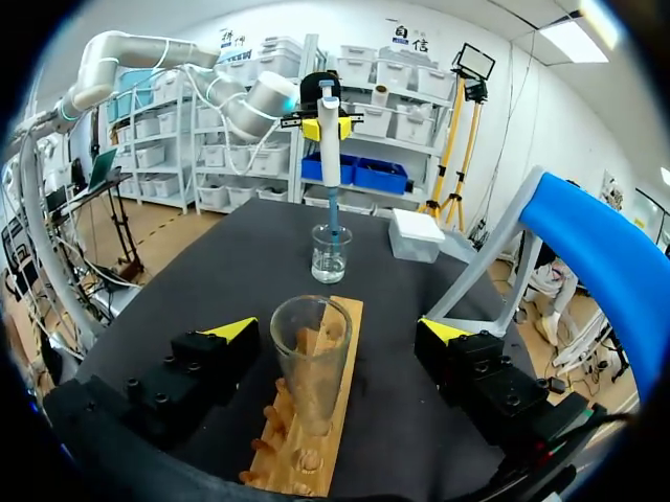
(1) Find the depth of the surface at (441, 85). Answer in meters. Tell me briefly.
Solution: Around 1.214 m.
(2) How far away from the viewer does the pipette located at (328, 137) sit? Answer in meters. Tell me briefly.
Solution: Around 0.252 m.
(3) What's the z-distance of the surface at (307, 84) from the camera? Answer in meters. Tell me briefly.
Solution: Maybe 0.284 m.
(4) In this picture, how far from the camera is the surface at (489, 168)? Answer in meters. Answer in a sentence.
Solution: It's roughly 1.890 m from the lens.
